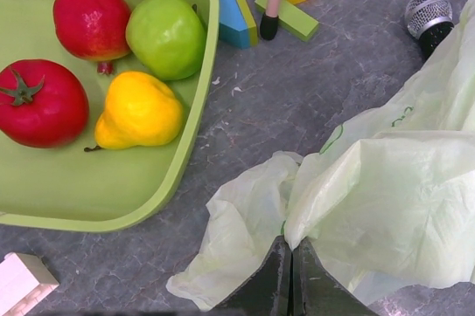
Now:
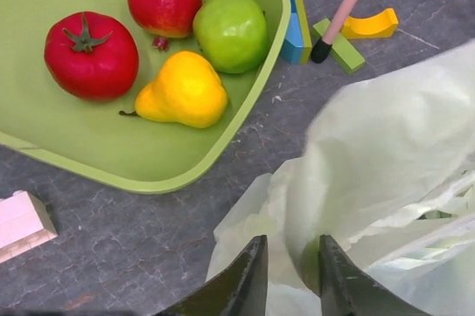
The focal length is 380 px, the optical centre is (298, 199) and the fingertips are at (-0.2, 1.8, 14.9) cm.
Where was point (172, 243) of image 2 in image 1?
[167, 265]
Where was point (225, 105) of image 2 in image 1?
[180, 114]
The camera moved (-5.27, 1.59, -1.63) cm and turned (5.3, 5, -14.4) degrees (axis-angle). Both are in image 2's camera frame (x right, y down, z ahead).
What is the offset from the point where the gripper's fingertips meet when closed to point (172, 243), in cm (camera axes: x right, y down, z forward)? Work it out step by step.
Same point in image 1: (167, 265)
Lens distortion: small
Without the rotation = (167, 265) rotated by (-5.3, -5, 14.4) degrees = (109, 264)
Parallax in x = 109 − 172 = -63 px
Pixels from centre = 109 − 298 = -189 px
Depth = (focal length × move right − pixels from centre × move ahead) / parallax = (380 × (-5.27) − (-189) × (-1.63)) / (-63) = (-2002.6 − 308.07) / (-63) = -2310.67 / (-63) = 36.7 cm
Right of the camera ≈ -12.2 cm
Down from the camera ≈ 4.4 cm
From the fingertips = (right, down, depth) − fingertips = (-12.2, 4.4, 36.7) − (-0.2, 1.8, 14.9) = (-12.0, 2.6, 21.8) cm
Between the fingers? no
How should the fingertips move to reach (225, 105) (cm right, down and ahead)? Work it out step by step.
Same point in image 1: (180, 114)
Lens distortion: small
Without the rotation = (180, 114) rotated by (-5.3, -5, 14.4) degrees = (167, 117)
Parallax in x = 167 − 225 = -58 px
Pixels from centre = 167 − 298 = -131 px
Depth = (focal length × move right − pixels from centre × move ahead) / parallax = (380 × (-5.27) − (-131) × (-1.63)) / (-58) = (-2002.6 − 213.53) / (-58) = -2216.13 / (-58) = 38.2 cm
Right of the camera = (x − centre x) × depth / focal length = (225 − 298) × 38.2 / 380 = -7.3 cm
Down from the camera = (y − centre y) × depth / focal length = (105 − 199) × 38.2 / 380 = -9.4 cm
From the fingertips = (right, down, depth) − fingertips = (-7.3, -9.4, 38.2) − (-0.2, 1.8, 14.9) = (-7.1, -11.2, 23.3) cm
Between the fingers? no
